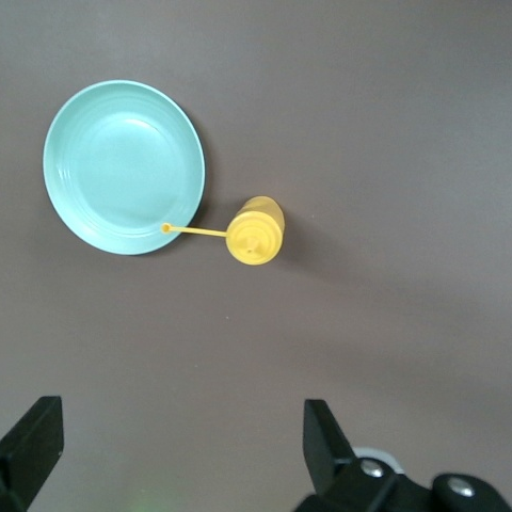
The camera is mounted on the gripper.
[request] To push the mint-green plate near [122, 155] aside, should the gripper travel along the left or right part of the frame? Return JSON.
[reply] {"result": "left"}
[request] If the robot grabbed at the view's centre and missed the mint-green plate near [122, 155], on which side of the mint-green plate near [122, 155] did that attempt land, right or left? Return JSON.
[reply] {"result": "right"}
